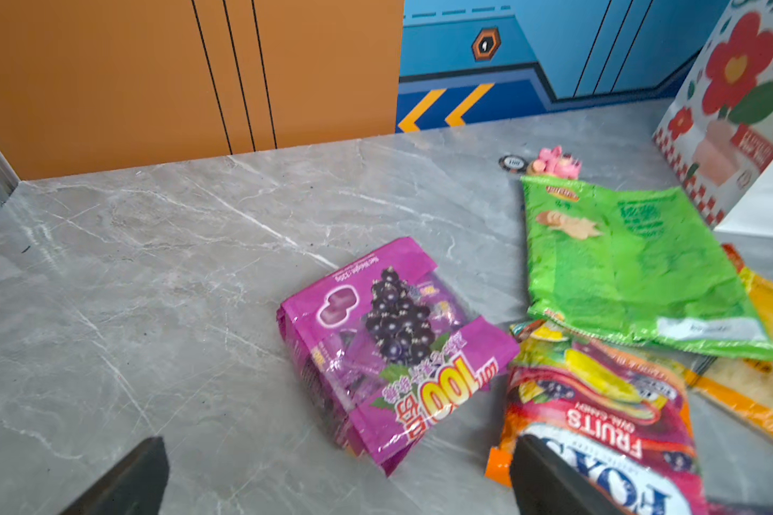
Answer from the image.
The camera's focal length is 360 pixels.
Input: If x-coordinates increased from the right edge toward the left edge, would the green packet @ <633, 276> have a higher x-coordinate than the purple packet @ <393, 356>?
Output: no
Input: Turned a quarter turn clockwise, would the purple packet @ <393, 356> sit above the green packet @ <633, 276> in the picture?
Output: yes
